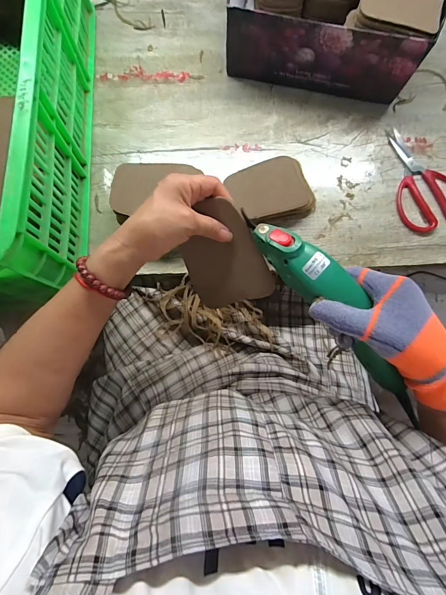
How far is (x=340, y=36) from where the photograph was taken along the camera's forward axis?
1.454 ft

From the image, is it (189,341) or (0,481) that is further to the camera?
(189,341)

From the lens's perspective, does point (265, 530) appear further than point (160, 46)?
No

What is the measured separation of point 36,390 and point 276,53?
580 millimetres

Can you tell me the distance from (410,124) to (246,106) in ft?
0.967

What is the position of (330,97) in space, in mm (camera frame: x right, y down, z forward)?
(197, -369, 554)

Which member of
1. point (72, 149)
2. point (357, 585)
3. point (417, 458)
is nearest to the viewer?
point (357, 585)

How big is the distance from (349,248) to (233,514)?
0.420m

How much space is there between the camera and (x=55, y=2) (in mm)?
395

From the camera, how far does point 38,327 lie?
28.2 cm

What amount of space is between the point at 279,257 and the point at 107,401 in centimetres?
36.7

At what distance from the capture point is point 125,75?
0.549 metres

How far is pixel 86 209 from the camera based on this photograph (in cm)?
48.9

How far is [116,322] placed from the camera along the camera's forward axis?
0.499 m

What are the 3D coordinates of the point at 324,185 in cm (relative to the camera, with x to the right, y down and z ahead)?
(16.8, -18.9, 51.6)

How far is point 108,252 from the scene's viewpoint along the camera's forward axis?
285mm

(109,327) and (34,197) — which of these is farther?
(109,327)

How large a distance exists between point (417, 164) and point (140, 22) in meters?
0.584

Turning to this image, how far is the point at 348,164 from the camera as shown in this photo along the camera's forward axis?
526mm

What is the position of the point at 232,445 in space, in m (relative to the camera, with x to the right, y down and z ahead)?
(0.007, 0.104, 0.237)

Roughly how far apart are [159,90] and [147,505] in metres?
0.610

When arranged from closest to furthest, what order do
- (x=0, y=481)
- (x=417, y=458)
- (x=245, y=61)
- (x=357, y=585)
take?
(x=357, y=585)
(x=0, y=481)
(x=417, y=458)
(x=245, y=61)

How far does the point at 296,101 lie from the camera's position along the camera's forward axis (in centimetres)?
54.9
